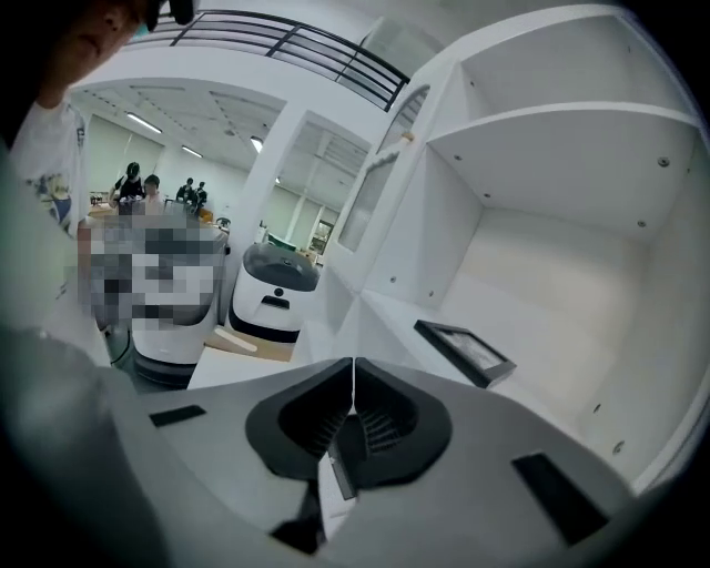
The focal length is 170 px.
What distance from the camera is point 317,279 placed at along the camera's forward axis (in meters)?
1.071

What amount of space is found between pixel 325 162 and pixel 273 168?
58.25 inches

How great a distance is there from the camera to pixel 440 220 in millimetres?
318

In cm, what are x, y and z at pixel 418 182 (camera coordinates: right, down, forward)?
(11.6, -18.4, 27.2)

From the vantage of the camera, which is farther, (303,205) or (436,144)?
(303,205)

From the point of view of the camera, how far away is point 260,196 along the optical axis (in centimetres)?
127.2

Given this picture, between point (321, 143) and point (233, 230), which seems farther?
point (321, 143)

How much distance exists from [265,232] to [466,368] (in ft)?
19.233

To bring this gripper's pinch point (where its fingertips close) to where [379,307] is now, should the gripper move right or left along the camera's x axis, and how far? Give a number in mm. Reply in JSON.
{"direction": "right", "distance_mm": 45}

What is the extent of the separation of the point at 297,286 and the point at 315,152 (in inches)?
93.96

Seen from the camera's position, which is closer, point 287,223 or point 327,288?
point 327,288

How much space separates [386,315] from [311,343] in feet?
1.152

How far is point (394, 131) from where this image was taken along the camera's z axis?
37.1 centimetres

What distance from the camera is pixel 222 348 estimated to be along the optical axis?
0.624m

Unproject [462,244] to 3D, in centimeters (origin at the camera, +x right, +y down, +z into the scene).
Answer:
(26.0, -9.2, 36.5)

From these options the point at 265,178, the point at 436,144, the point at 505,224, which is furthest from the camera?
the point at 265,178

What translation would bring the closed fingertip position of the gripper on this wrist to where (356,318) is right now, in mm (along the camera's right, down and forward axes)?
(9, 21, 229)

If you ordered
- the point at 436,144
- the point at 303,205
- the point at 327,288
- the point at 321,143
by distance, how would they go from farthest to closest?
the point at 303,205, the point at 321,143, the point at 327,288, the point at 436,144

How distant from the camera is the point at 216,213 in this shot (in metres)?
4.229

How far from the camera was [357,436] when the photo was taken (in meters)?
0.411

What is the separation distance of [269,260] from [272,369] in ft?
1.948

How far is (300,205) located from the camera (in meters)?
4.606

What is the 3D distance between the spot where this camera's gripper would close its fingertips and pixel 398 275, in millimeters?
250

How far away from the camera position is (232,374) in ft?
1.566

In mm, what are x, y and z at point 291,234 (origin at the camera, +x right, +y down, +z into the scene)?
(-1974, -1462, 4836)

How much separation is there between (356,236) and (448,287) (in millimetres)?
268

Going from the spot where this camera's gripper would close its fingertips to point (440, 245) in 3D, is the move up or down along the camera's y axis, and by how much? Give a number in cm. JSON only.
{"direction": "up", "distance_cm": 13.4}
